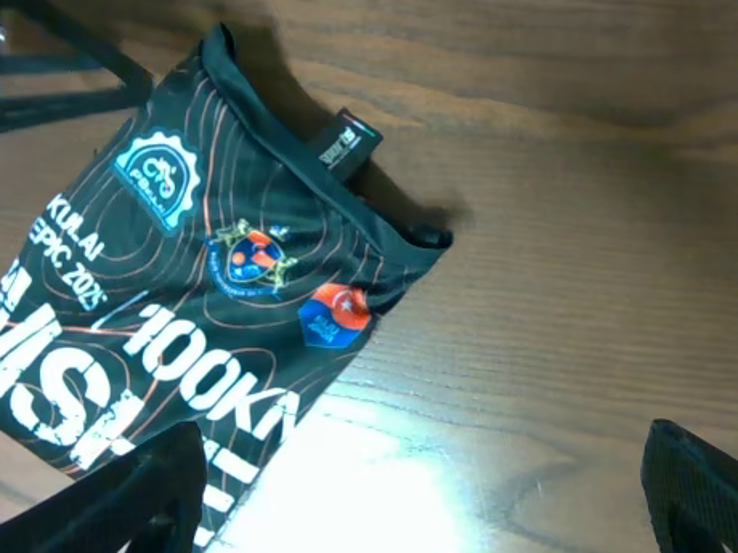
The estimated depth of the point at <304, 366> from the camera is two hundred eighty-one millimetres.
Measured from the camera, the point at <315, 23> is three hundred seven millimetres away.
The camera is separated from the point at <600, 137> by two hundred eighty-two millimetres.
Along the camera's viewing axis, the point at <281, 262> is two hundred seventy-eight millimetres out.
The point at <79, 390> is at a depth of two hundred eighty-four millimetres.
Looking through the camera, the point at <578, 481> is about two hundred eighty-two millimetres away.
